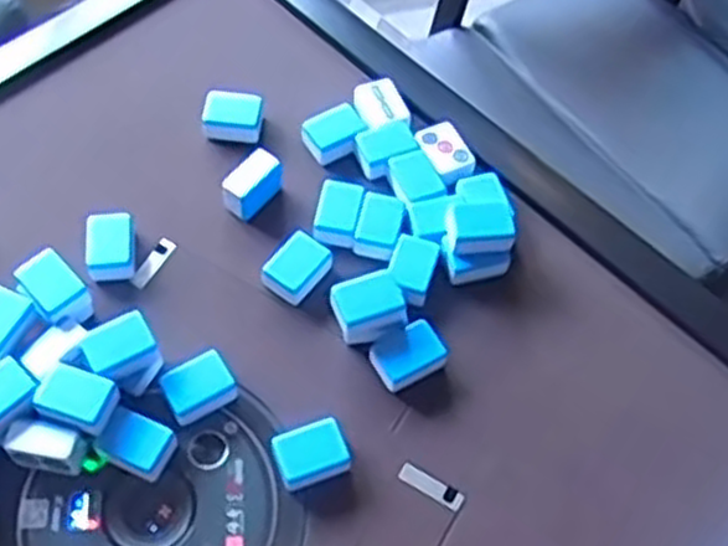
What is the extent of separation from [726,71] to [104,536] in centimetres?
112.1

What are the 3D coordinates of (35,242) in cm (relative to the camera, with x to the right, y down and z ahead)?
(-30.2, -2.8, 82.7)

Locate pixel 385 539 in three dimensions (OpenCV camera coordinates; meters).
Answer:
(0.016, 0.204, 0.698)

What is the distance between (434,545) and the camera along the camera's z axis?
698 millimetres

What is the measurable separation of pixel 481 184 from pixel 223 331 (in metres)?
0.273

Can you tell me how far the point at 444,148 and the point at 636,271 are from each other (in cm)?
20.8

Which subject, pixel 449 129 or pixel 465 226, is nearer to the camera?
pixel 465 226

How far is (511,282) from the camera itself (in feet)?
2.681

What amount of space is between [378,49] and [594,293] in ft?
1.133

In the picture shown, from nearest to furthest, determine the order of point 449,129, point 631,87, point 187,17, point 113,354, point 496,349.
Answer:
point 113,354 < point 496,349 < point 449,129 < point 187,17 < point 631,87

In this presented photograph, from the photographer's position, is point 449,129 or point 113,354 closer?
point 113,354

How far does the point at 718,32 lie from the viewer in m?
1.380

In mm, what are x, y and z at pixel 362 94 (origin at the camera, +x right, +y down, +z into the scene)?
(-1, -173, 888)

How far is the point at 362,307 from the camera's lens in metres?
0.749

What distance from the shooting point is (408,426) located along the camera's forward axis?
0.745 m

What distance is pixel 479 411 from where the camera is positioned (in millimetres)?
754

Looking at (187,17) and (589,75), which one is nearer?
(187,17)

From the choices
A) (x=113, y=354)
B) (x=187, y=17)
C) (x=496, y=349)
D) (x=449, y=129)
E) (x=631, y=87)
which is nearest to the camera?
(x=113, y=354)

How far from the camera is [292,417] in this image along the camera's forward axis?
2.437 feet

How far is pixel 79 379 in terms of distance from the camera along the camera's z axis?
0.694 meters

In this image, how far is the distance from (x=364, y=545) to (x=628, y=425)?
0.795 ft

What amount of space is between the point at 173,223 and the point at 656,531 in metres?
0.491

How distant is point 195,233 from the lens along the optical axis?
83.7 centimetres
